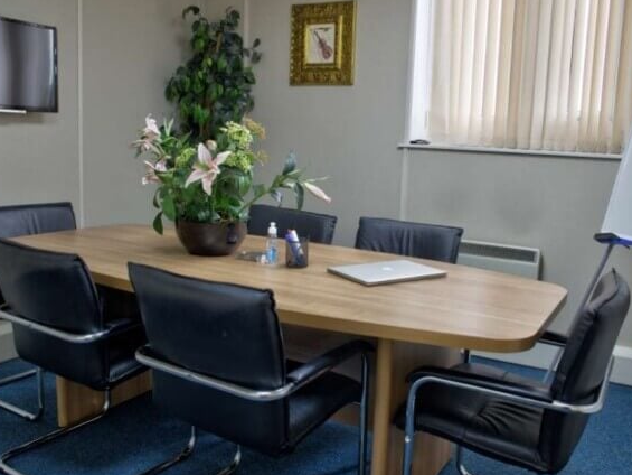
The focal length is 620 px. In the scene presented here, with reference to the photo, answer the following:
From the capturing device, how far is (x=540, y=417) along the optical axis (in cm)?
181

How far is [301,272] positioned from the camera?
89.5 inches

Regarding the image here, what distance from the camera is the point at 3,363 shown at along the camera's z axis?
3501mm

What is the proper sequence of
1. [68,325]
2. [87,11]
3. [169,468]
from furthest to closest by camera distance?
[87,11], [169,468], [68,325]

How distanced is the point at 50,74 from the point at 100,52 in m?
0.48

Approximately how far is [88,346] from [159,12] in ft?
9.75

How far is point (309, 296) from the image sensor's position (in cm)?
194

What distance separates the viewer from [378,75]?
3.99m

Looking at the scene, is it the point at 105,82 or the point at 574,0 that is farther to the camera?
the point at 105,82

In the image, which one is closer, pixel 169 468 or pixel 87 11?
pixel 169 468

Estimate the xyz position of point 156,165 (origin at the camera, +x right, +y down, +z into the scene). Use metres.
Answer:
(-0.63, -0.29, 2.47)

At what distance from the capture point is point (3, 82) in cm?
334

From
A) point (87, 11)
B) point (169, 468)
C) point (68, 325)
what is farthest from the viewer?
point (87, 11)

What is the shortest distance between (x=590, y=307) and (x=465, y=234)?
2284 mm

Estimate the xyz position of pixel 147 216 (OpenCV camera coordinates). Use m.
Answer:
(-1.21, -0.15, 4.47)

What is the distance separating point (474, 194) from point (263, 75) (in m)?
1.78

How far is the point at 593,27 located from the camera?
131 inches

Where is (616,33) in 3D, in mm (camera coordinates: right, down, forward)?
(1628, -1105, 3273)

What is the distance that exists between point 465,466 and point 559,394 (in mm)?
1082

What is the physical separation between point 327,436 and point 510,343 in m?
1.34

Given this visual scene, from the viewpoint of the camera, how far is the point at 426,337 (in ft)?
5.37

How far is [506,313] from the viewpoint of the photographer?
1.83 m

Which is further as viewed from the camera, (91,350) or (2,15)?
(2,15)
